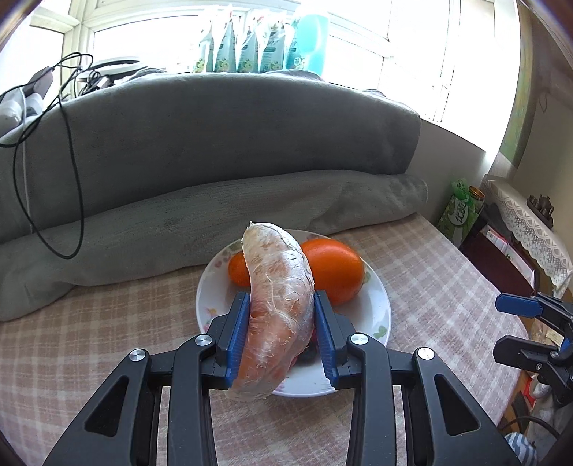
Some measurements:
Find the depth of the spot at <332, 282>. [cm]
around 18.3cm
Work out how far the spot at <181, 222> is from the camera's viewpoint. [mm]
around 212mm
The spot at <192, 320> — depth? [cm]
around 19.0cm
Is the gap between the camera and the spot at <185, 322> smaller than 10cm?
no
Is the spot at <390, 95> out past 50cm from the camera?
yes
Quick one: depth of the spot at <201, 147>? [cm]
around 21.6cm
